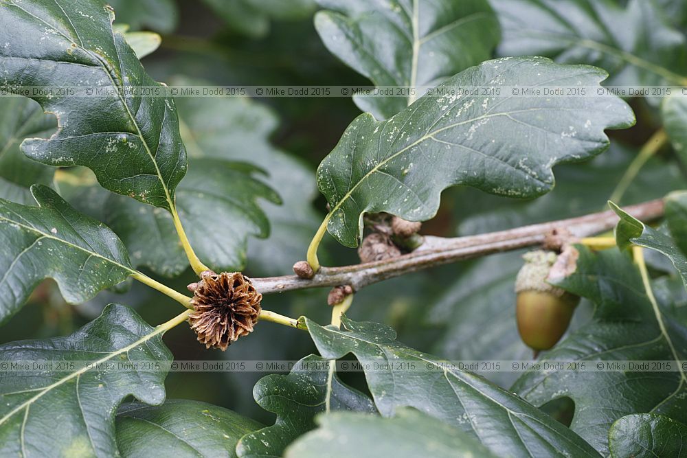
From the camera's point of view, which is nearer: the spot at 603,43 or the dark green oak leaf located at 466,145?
the dark green oak leaf located at 466,145
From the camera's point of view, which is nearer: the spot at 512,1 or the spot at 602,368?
the spot at 602,368
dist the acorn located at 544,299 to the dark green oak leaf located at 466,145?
67mm
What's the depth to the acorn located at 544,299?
285mm
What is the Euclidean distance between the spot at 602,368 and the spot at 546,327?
25mm
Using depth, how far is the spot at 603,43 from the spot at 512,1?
38mm
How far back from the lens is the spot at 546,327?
287mm
